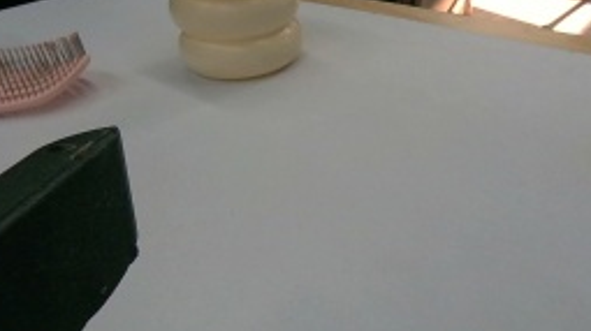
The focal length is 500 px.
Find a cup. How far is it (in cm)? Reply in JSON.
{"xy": [230, 3], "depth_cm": 36.8}
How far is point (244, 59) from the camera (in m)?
0.39
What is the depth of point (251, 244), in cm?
24.2
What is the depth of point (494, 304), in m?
0.20
